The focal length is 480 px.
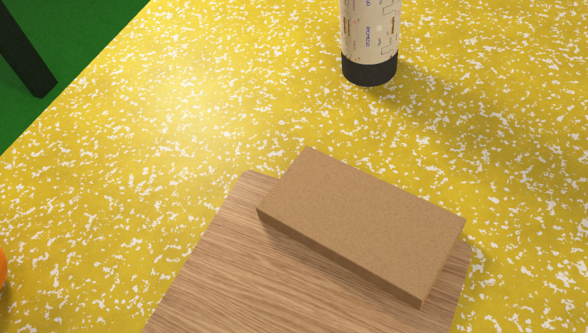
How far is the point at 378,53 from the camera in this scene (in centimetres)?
60.5

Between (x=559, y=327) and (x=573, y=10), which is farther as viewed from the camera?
(x=573, y=10)

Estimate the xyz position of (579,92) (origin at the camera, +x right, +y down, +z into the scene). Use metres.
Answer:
(0.358, -0.093, 0.603)

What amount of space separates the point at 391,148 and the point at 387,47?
0.13 metres

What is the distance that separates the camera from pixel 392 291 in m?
0.47

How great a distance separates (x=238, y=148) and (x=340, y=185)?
15.4 cm

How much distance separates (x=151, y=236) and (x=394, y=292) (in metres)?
0.28

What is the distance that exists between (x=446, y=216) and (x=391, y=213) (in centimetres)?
5.5

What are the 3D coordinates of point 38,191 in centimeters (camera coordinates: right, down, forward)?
(-32.4, 3.1, 61.0)

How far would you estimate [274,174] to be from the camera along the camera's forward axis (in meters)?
0.58

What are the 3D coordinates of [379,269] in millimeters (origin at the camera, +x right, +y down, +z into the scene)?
(83, 100, 466)

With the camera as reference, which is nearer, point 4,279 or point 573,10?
point 4,279

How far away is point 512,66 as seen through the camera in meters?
0.64

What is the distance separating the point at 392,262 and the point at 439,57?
0.33 metres

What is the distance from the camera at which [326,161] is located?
550mm

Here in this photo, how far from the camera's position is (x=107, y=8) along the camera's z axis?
2346 mm

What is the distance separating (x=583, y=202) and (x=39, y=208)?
2.058 feet

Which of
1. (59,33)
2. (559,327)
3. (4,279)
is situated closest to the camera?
(559,327)

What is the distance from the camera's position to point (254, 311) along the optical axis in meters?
0.48

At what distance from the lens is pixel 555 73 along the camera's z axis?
627 millimetres

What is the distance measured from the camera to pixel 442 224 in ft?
1.60

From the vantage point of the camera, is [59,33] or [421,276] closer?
[421,276]

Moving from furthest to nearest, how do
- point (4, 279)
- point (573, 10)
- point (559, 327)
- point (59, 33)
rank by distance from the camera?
point (59, 33) > point (573, 10) > point (4, 279) > point (559, 327)
